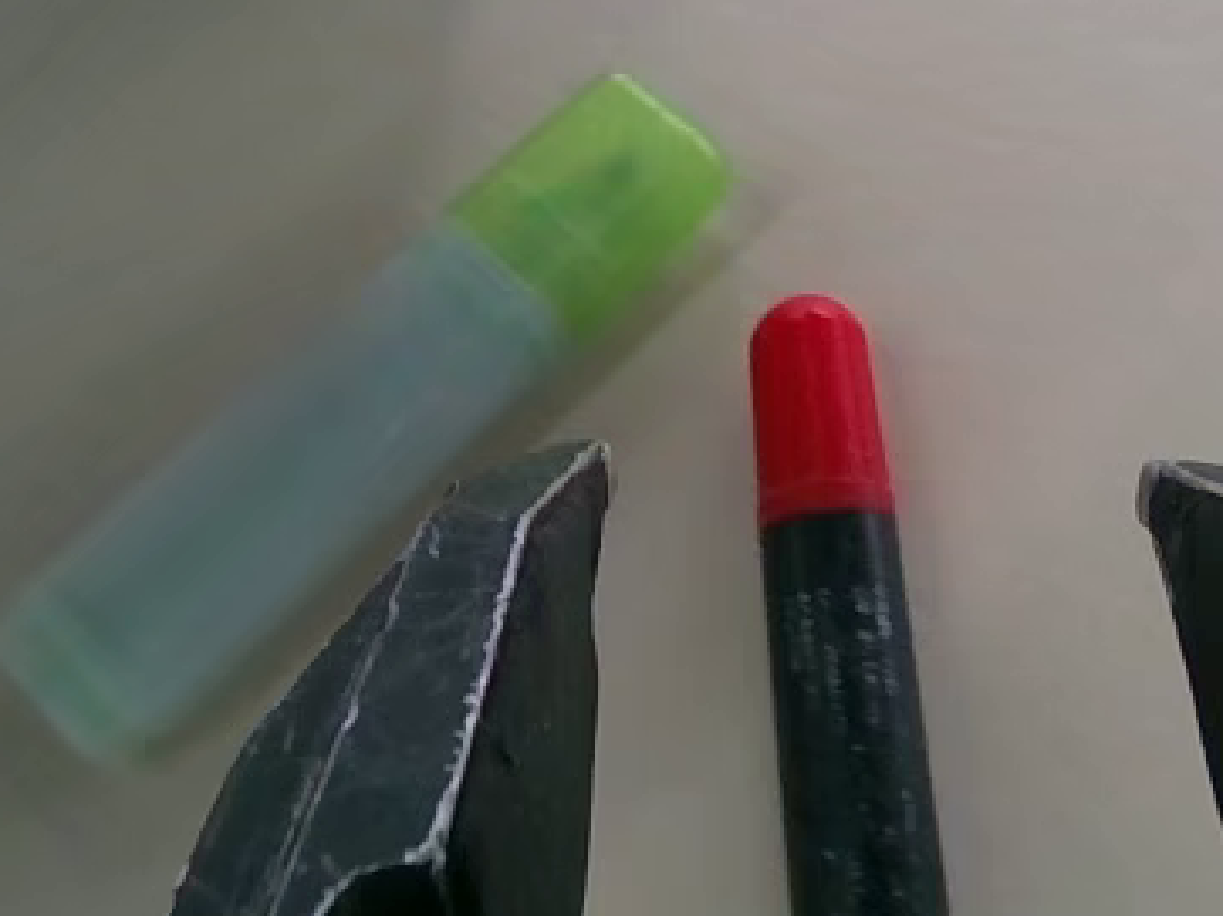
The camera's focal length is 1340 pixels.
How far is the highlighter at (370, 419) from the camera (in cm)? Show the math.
Real size ≈ 10.6 cm
Edges: (45, 712), (693, 130)
Size in pixels = sqrt((693 - 45)^2 + (712 - 130)^2) = 871 px
Depth = focal length * real size / size in pixels = 1340 * 10.6 / 871 = 16.3 cm
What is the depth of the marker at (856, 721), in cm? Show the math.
Real size ≈ 1.6 cm
Edges: (774, 732), (921, 714)
Size in pixels = sqrt((921 - 774)^2 + (732 - 714)^2) = 148 px
Depth = focal length * real size / size in pixels = 1340 * 1.6 / 148 = 14.5 cm
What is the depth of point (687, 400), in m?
0.167
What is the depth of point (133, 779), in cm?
15.0
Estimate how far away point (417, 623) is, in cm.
7.0
